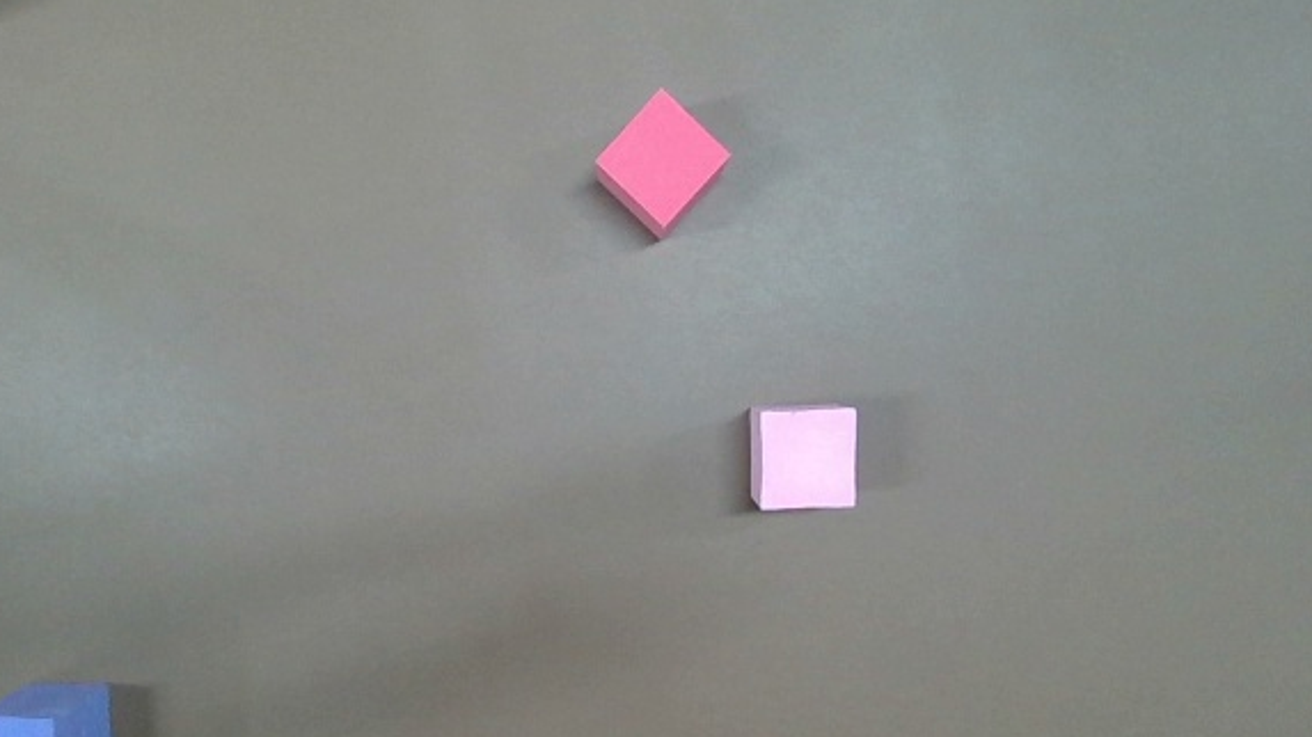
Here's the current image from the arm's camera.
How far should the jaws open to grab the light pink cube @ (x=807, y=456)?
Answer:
about 0.068 metres
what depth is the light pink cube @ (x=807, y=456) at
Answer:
about 0.564 metres
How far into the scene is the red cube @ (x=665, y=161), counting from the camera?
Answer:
about 0.548 metres
